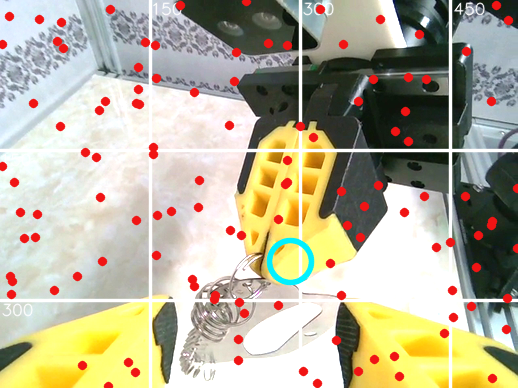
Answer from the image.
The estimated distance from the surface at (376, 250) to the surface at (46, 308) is 40.4 cm.
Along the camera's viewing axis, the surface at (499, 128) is 61.1 cm out.
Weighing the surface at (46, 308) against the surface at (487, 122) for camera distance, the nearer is the surface at (46, 308).
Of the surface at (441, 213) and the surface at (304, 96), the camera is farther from the surface at (441, 213).
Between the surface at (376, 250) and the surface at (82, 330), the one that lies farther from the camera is the surface at (376, 250).
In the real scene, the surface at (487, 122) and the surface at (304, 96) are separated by 65.7 cm, point to point.
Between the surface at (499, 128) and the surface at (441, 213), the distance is 29.0 cm.
